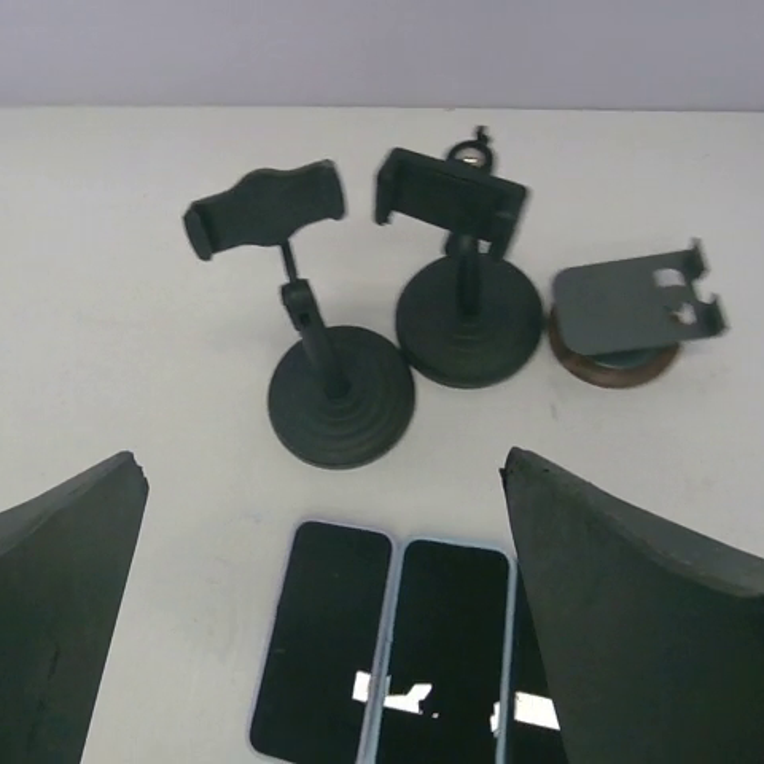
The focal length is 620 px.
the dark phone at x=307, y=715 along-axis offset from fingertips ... 0.006 meters.
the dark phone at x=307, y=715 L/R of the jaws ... Left.
